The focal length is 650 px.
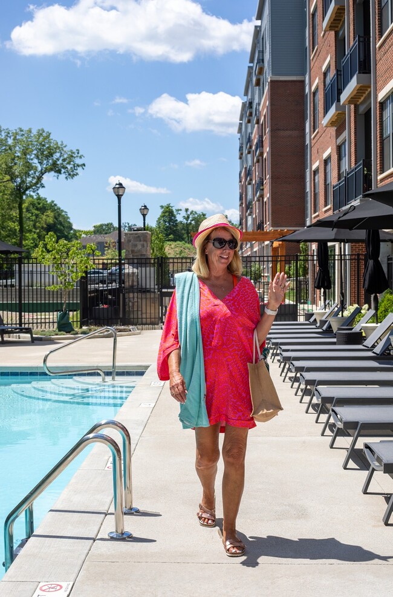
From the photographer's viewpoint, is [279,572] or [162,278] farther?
[162,278]

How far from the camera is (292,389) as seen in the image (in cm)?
980

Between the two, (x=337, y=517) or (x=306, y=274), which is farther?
(x=306, y=274)

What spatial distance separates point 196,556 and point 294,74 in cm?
4218

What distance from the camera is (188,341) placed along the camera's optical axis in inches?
156

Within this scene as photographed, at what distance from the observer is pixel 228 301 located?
4020mm

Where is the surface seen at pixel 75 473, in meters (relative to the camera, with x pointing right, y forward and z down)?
(-1.02, 5.48, 1.48)

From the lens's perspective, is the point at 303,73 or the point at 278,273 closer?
the point at 278,273

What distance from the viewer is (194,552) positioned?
12.5 ft

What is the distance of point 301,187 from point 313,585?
41284 mm

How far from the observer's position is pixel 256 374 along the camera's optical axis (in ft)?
12.8

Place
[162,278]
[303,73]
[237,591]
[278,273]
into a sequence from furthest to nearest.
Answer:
[303,73] > [162,278] > [278,273] > [237,591]

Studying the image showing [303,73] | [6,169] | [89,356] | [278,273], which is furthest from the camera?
[6,169]

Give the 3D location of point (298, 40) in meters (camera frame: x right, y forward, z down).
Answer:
(6.69, 42.31, -16.80)

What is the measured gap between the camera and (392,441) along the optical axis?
16.0 feet

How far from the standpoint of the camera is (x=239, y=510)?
4582 mm

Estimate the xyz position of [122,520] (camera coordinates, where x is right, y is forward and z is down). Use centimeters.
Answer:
(-46, 405, 139)

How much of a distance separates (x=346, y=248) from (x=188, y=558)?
2119 centimetres

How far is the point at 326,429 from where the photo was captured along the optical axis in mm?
7070

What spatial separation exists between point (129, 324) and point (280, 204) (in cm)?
2360

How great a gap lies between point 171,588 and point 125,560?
455 millimetres

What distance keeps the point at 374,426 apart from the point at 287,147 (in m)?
39.7

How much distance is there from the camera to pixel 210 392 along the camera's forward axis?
397cm
